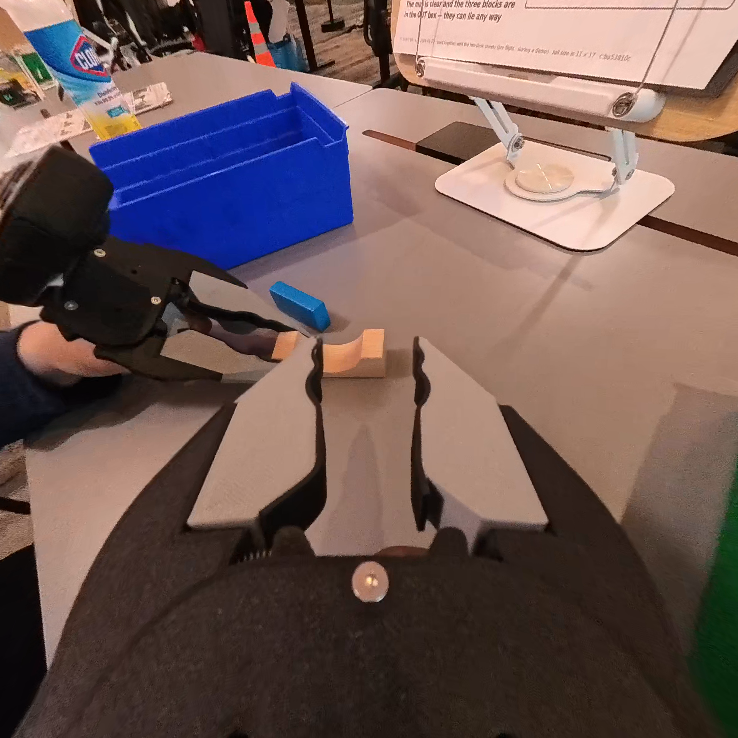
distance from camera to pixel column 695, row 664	14.5 cm.
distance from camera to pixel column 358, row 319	30.0 cm.
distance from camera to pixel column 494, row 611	4.6 cm.
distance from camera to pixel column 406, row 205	39.8 cm.
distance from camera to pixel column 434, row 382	10.2 cm.
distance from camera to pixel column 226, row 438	8.1 cm.
